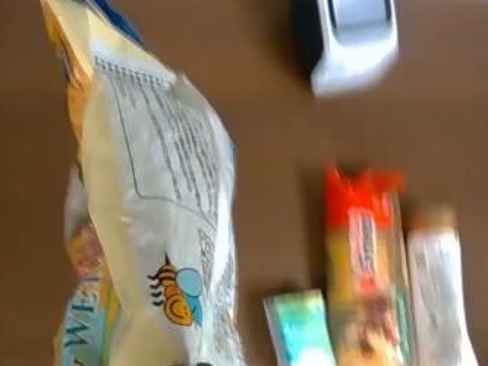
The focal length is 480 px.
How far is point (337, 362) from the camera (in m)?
0.450
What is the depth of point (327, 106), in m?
0.533
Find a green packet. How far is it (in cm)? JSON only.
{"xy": [298, 325], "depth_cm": 43.8}
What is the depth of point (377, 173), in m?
0.526
